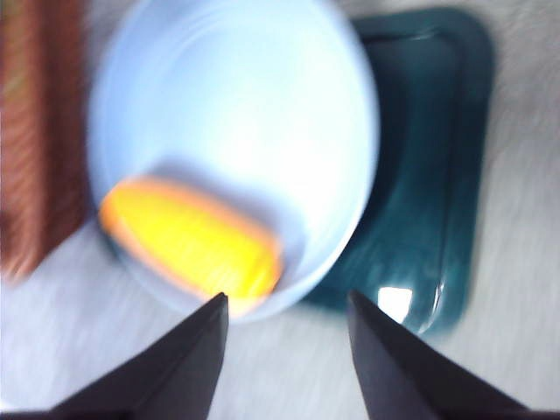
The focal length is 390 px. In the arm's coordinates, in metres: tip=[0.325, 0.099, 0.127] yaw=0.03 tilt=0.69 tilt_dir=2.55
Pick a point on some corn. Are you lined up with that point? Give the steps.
Corn: at (192, 240)
Where the gripper would land if lowered straight down: (391, 269)
Error right in the image ~ -0.099 m
Error up in the image ~ 0.012 m
Image right, in the arm's axes = (cos(yaw), sin(yaw)) = (cos(0.03), sin(0.03)) = (1.000, 0.030)
Image up, in the arm's axes = (-sin(yaw), cos(yaw)) = (-0.030, 1.000)
Move = error right * image right + error up * image up = -0.099 * (1.000, 0.030) + 0.012 * (-0.030, 1.000) = (-0.099, 0.009) m
Target = tip + move = (0.325, 0.099) + (-0.099, 0.009) = (0.226, 0.108) m
Distance to move = sqrt((-0.099)**2 + 0.009**2) = 0.099 m
Lined up (within 0.02 m)? 0.099 >= 0.02, so no
